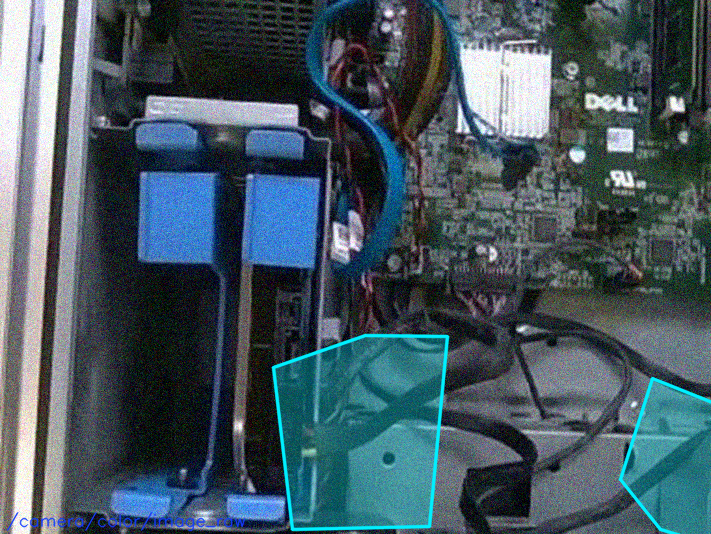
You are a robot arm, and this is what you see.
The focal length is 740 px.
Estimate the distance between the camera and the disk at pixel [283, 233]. 21.2 cm
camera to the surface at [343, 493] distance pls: 25.6 cm
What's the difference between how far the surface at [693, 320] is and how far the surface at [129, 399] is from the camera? 10.4 cm
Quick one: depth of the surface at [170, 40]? 25.1 cm
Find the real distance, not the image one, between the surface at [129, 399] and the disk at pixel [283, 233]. 10.4 cm
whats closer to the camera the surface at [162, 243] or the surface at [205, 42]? the surface at [162, 243]
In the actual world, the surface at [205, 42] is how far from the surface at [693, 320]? 26.6 cm
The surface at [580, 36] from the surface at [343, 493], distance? 25.1 cm
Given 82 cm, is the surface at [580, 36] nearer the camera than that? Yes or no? yes
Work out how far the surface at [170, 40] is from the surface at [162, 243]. 8.1 cm
